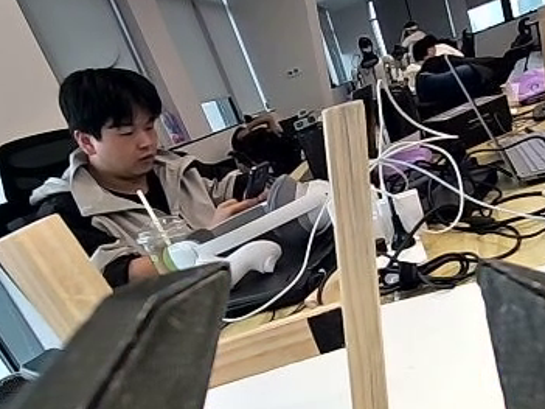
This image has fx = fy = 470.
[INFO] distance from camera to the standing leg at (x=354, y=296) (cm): 22
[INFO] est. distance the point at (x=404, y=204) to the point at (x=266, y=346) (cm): 42
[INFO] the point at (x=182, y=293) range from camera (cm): 8
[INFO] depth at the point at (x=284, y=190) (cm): 82
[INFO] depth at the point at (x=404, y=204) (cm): 63
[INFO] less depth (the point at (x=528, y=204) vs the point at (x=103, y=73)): point at (x=528, y=204)
